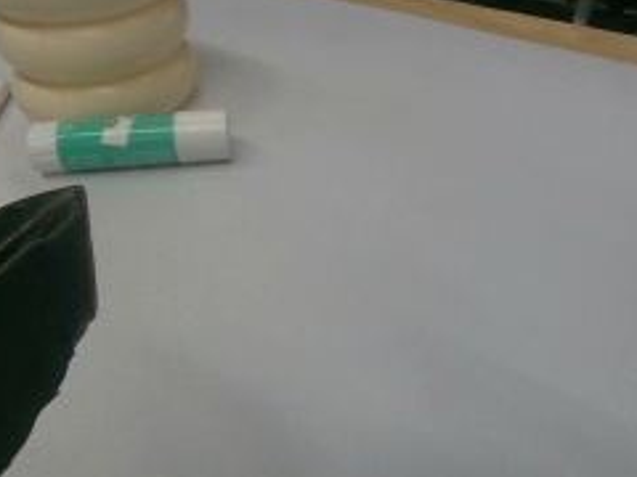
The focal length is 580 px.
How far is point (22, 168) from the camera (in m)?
0.29
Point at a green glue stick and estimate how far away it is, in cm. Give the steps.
Position in the image: (184, 136)
Edge pixels: (27, 149), (226, 134)
Size in the image = sqrt((226 - 27)**2 + (149 - 134)**2) = 200 px
True size ~ 9.5 cm
Distance from the camera = focal length * true size / size in the image = 580 * 9.5 / 200 = 27.6 cm
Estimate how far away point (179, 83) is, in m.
0.32
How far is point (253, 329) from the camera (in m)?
0.21
